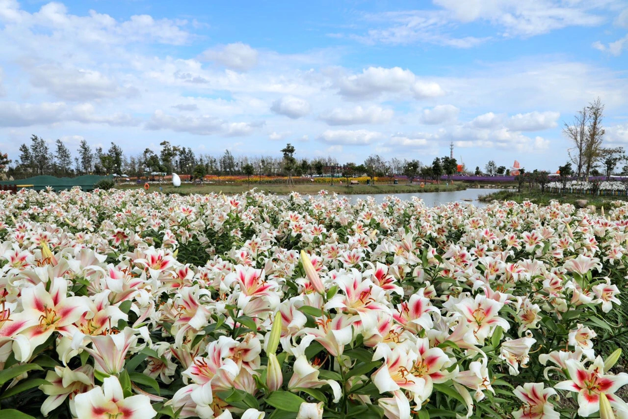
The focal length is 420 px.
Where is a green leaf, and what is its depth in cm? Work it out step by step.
Position in the image: (284, 401)
Edge pixels: (264, 399), (305, 402)
Apparent span = √((305 - 264)² + (402 - 399)²) = 41 px
Actual span ≈ 8.9 cm
Distance from the camera = focal length · actual span / apparent span = 420 · 8.9 / 41 = 91.2 cm
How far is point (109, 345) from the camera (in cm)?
92.9
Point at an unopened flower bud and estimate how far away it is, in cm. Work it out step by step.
Position in the image: (274, 335)
Edge pixels: (270, 353), (279, 311)
Apparent span = √((279 - 270)² + (353 - 311)²) = 43 px
Actual span ≈ 9.6 cm
Distance from the camera = focal length · actual span / apparent span = 420 · 9.6 / 43 = 93.8 cm
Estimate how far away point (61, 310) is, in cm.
94.4
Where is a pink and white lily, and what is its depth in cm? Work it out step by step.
Position in the image: (112, 403)
Edge pixels: (75, 400), (152, 406)
Apparent span = √((152 - 75)² + (406 - 400)²) = 77 px
Actual span ≈ 16.5 cm
Distance from the camera = focal length · actual span / apparent span = 420 · 16.5 / 77 = 90.0 cm
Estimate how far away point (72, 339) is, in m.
0.928
